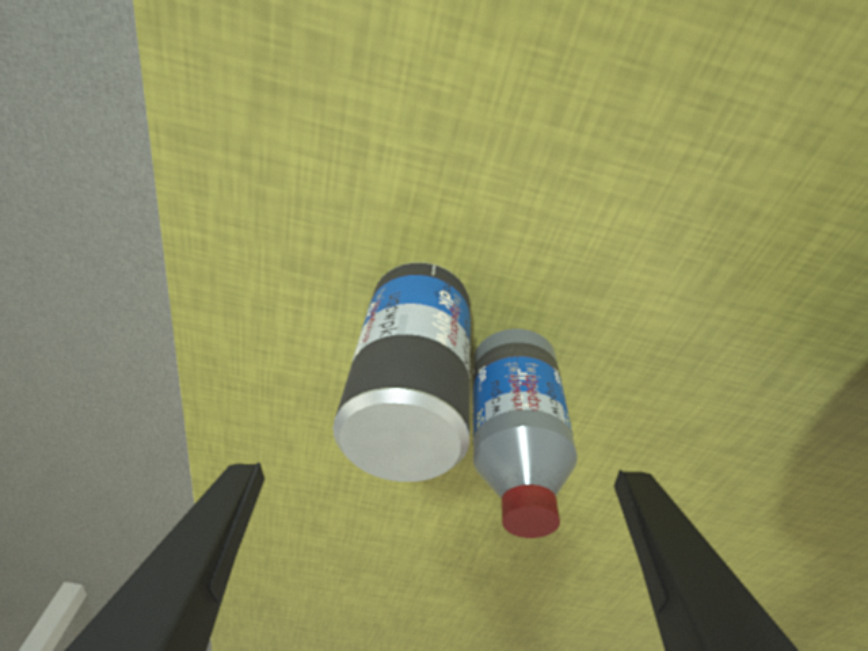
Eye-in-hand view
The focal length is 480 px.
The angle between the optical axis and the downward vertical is 37°.
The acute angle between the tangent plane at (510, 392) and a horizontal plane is 90°.
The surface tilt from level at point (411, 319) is 90°.
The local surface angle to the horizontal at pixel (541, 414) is 90°.
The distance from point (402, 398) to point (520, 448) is 8.6 centimetres.
